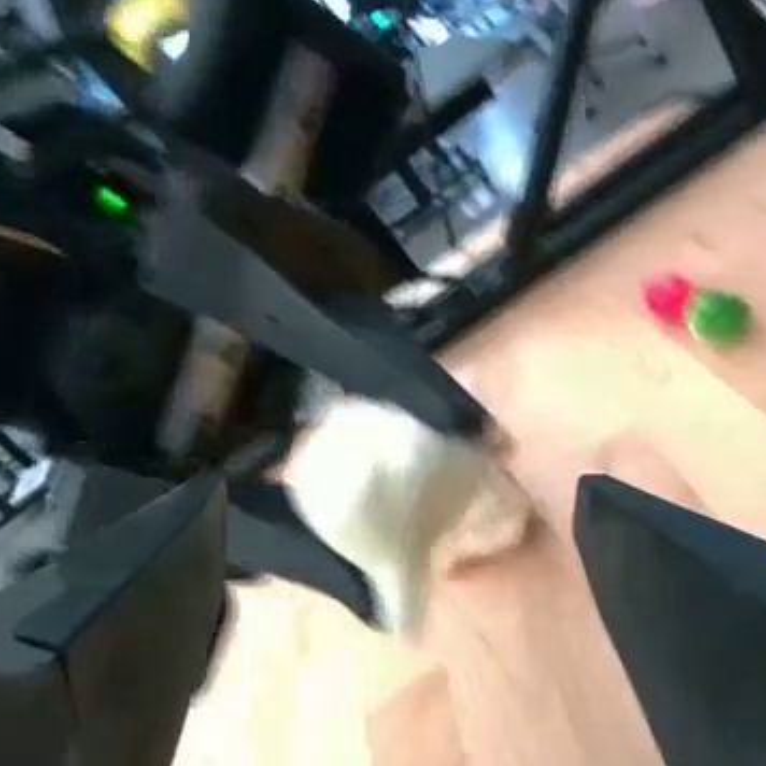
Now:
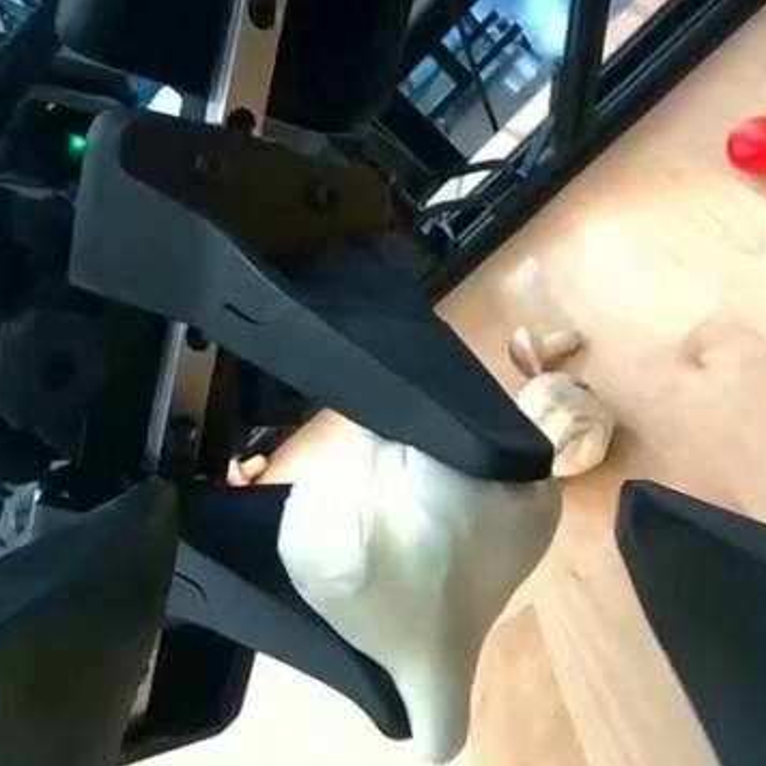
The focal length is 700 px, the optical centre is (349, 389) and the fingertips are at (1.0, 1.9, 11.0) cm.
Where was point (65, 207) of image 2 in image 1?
[130, 239]
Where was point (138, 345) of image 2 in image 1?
[165, 355]
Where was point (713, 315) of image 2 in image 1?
[621, 430]
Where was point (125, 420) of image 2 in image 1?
[144, 413]
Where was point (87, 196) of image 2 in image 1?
[170, 226]
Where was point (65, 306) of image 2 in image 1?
[126, 316]
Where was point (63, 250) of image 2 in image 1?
[126, 272]
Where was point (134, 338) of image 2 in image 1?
[163, 349]
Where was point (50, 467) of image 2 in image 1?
[75, 444]
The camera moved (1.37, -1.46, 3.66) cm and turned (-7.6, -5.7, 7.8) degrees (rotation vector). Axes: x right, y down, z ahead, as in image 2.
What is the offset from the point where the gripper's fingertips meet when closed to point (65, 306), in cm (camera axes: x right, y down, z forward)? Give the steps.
Same point in image 1: (126, 316)
Lens distortion: small
Without the rotation = (126, 316) rotated by (7.6, 5.7, -7.8) degrees = (183, 250)
Shift in x = 183 - 65 = 118 px
Pixels from centre = 183 - 349 = -166 px
Depth = (focal length * move right - pixels from centre * move ahead) / shift = (700 * 1.37 - (-166) * 3.66) / 118 = (959 - (-607.56)) / 118 = 1566.56 / 118 = 13.3 cm
Right of the camera = (x - centre x) * depth / focal length = (65 - 349) * 13.3 / 700 = -5.4 cm
Down from the camera = (y - centre y) * depth / focal length = (306 - 389) * 13.3 / 700 = -1.6 cm
Offset = (right, down, depth) - fingertips = (-5.4, -1.6, 13.3) - (1.0, 1.9, 11.0) = (-6.4, -3.5, 2.3) cm
Would the fingertips close on that exact spot? no
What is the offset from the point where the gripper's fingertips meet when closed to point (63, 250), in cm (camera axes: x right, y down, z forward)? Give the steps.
Same point in image 1: (126, 272)
Lens distortion: small
Without the rotation = (126, 272) rotated by (7.6, 5.7, -7.8) degrees = (175, 206)
Shift in x = 175 - 63 = 112 px
Pixels from centre = 175 - 349 = -174 px
Depth = (focal length * move right - pixels from centre * move ahead) / shift = (700 * 1.37 - (-174) * 3.66) / 112 = (959 - (-636.84)) / 112 = 1595.84 / 112 = 14.2 cm
Right of the camera = (x - centre x) * depth / focal length = (63 - 349) * 14.2 / 700 = -5.8 cm
Down from the camera = (y - centre y) * depth / focal length = (250 - 389) * 14.2 / 700 = -2.8 cm
Offset = (right, down, depth) - fingertips = (-5.8, -2.8, 14.2) - (1.0, 1.9, 11.0) = (-6.8, -4.7, 3.2) cm
Would the fingertips close on that exact spot? no
